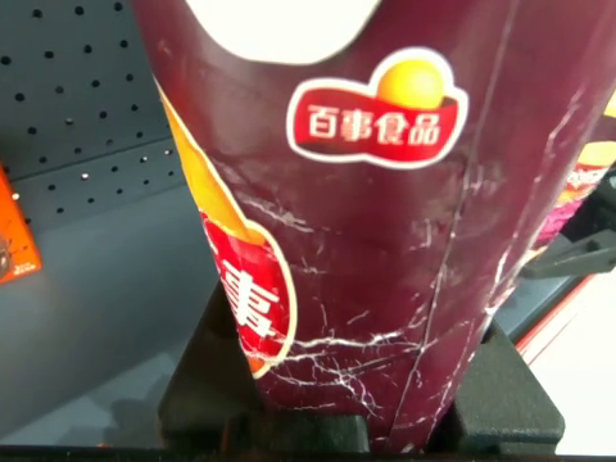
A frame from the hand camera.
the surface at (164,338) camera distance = 29.0 centimeters
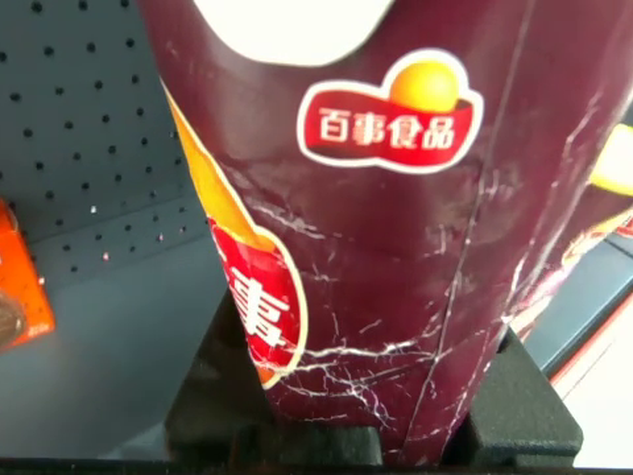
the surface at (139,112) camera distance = 31.4 centimeters
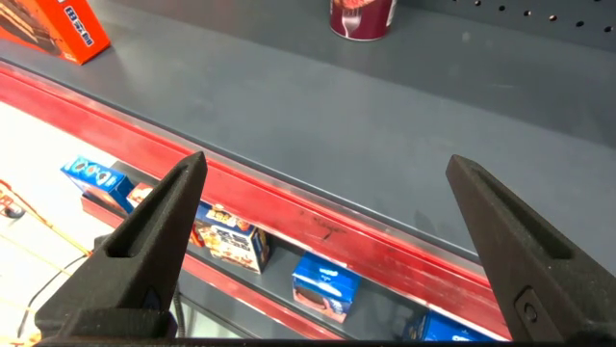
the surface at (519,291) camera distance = 8.2 centimeters
